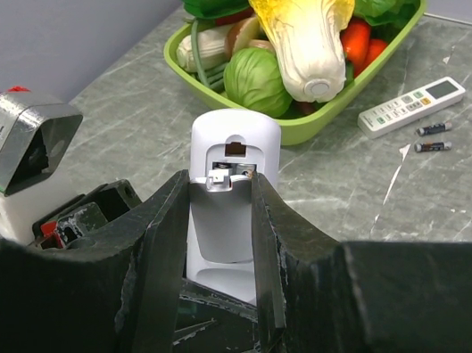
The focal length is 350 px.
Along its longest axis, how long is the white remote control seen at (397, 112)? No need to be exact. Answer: roughly 15 cm
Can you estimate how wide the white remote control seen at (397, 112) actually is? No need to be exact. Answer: roughly 4 cm
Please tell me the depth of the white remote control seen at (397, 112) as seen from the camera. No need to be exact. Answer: roughly 47 cm
